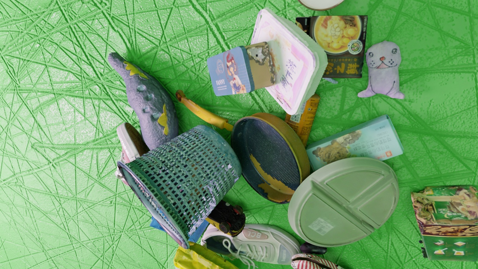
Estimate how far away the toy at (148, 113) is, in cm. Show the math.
Opposite edges: (116, 52), (130, 161)
Actual span across the line of sight ≈ 26.2 cm
Span in pixels = √((130 − 116)² + (161 − 52)²) = 110 px
Focal length ≈ 340 px
Depth = focal length × actual span ÷ span in pixels = 340 × 26.2 ÷ 110 = 81.0 cm
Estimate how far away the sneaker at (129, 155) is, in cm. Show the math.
Opposite edges: (129, 123), (127, 185)
Actual span across the line of sight ≈ 15.8 cm
Span in pixels = √((129 − 127)² + (185 − 123)²) = 62 px
Depth = focal length × actual span ÷ span in pixels = 340 × 15.8 ÷ 62 = 86.6 cm
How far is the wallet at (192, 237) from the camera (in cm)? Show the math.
Opposite edges: (149, 225), (206, 229)
Actual span across the line of sight ≈ 14.1 cm
Span in pixels = √((206 − 149)² + (229 − 225)²) = 57 px
Depth = focal length × actual span ÷ span in pixels = 340 × 14.1 ÷ 57 = 84.1 cm
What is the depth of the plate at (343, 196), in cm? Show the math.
Opposite edges: (290, 201), (398, 201)
Actual span across the line of sight ≈ 21.3 cm
Span in pixels = 398 − 290 = 108 px
Depth = focal length × actual span ÷ span in pixels = 340 × 21.3 ÷ 108 = 67.1 cm
